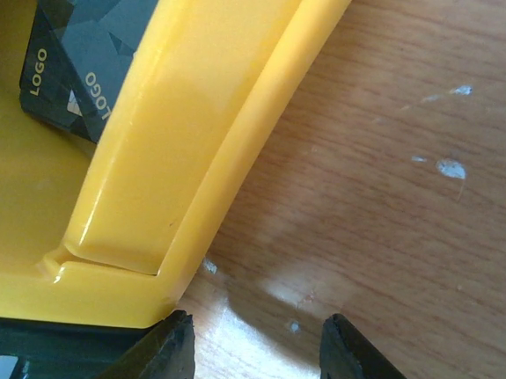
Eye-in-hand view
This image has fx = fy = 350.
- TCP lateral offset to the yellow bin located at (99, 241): Left 31 mm.
